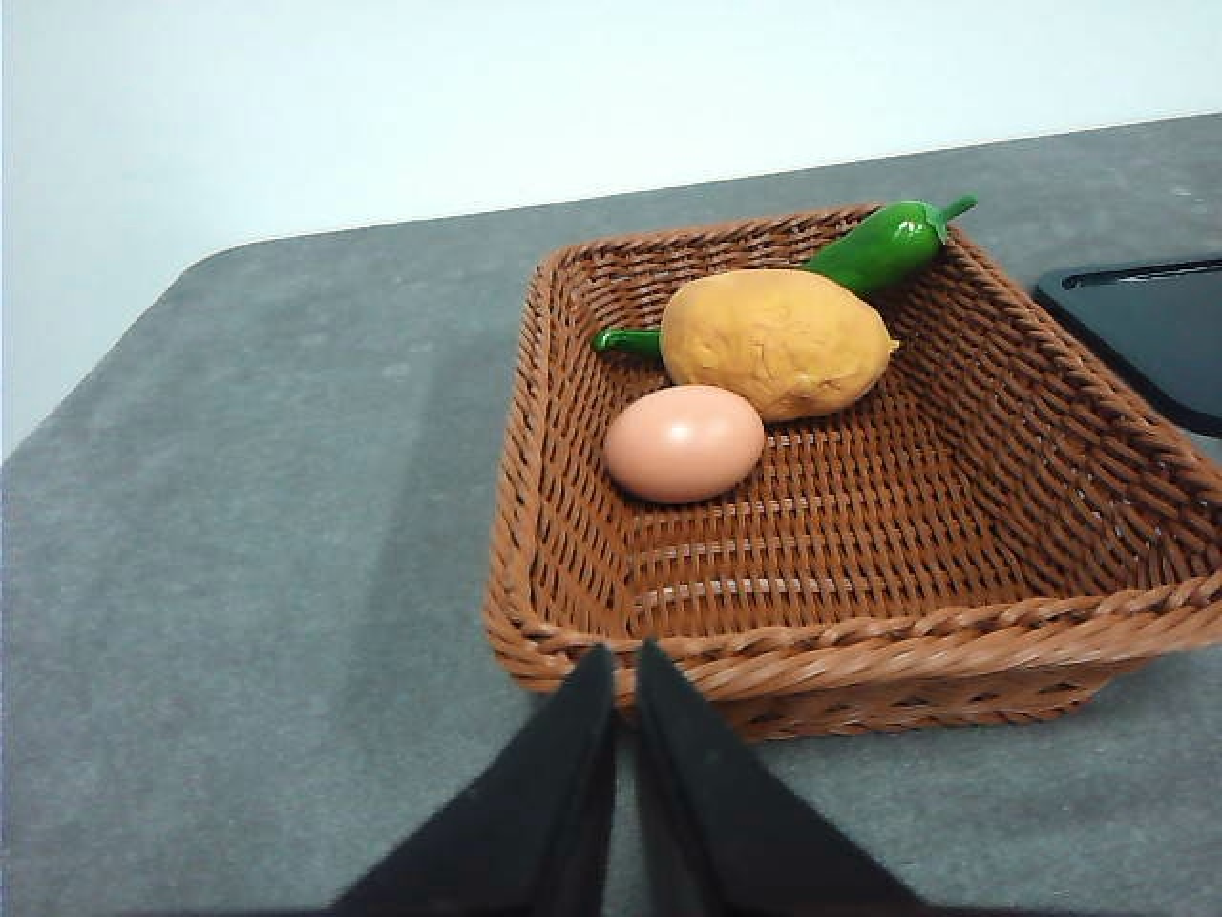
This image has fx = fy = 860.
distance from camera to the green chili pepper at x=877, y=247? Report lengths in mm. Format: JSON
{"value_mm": 381}
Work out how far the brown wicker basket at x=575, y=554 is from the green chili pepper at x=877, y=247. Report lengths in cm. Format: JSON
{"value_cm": 20.8}
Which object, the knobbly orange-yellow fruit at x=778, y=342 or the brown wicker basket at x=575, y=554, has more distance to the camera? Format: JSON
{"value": "knobbly orange-yellow fruit"}
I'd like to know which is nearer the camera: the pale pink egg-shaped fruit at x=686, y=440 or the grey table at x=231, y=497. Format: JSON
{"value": "pale pink egg-shaped fruit"}
